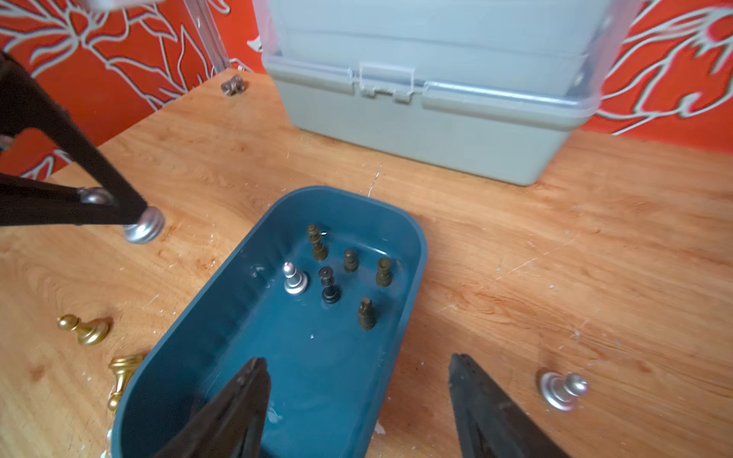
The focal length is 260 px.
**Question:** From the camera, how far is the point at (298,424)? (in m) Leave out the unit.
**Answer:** 0.207

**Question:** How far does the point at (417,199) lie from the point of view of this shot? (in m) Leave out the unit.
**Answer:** 0.348

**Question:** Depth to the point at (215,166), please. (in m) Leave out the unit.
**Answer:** 0.435

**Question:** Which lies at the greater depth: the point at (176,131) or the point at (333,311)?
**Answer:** point at (176,131)

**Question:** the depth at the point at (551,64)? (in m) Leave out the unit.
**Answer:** 0.251

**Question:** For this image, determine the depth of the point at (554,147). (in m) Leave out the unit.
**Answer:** 0.281

